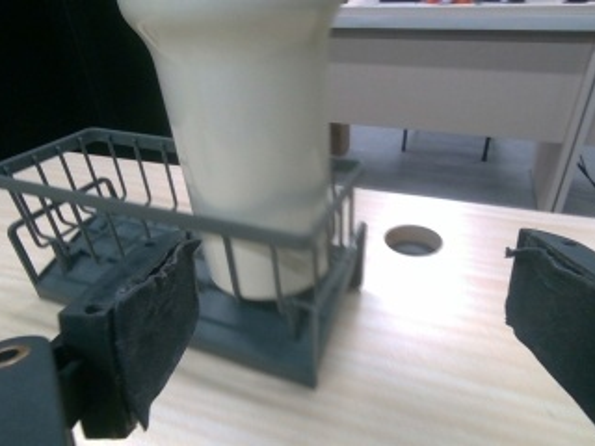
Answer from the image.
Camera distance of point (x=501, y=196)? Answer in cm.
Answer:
169.5 centimeters
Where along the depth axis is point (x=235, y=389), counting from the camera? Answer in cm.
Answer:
23.3 centimeters
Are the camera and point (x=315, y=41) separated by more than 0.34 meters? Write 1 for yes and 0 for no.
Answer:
0
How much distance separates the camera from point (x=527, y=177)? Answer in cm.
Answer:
182.4 centimeters
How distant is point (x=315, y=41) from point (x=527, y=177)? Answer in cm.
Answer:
196.9 centimeters
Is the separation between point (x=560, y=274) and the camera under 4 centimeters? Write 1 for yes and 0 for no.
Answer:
0
